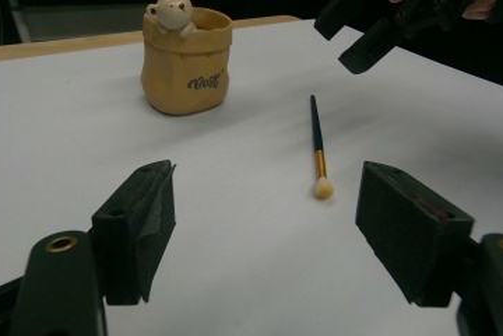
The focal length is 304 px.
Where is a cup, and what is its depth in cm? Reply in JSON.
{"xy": [183, 69], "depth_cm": 25.6}
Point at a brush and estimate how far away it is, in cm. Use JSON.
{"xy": [319, 147], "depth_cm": 26.5}
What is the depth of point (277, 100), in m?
0.342
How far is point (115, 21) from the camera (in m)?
1.552
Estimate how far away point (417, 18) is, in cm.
19.5
